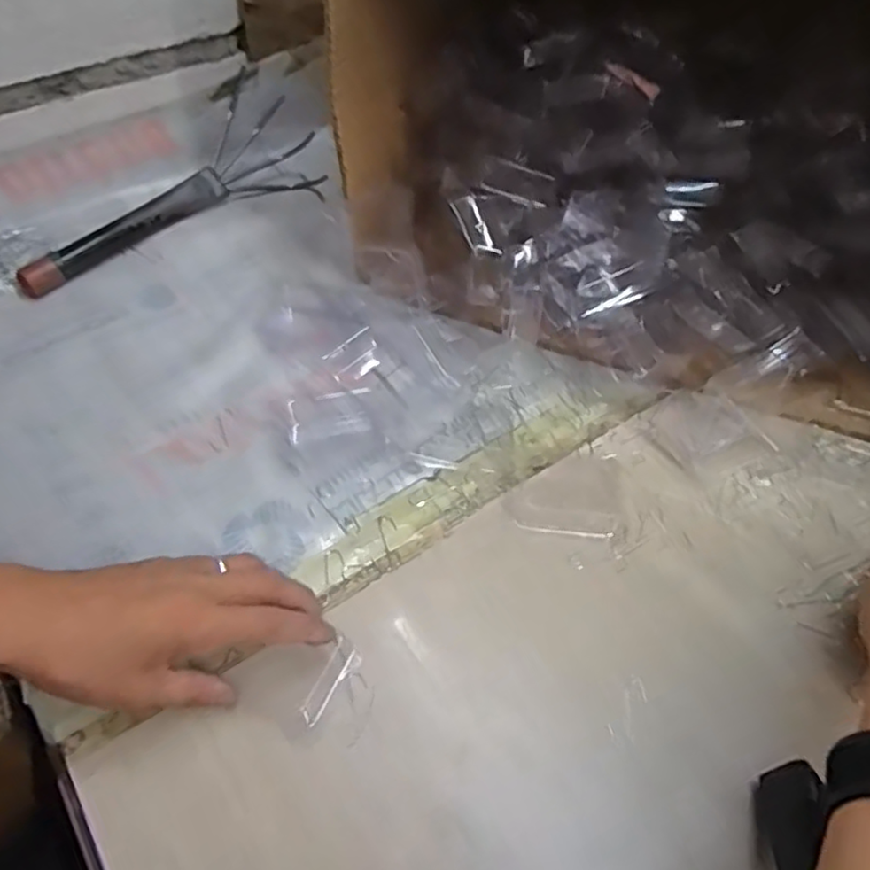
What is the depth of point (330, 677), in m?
0.38
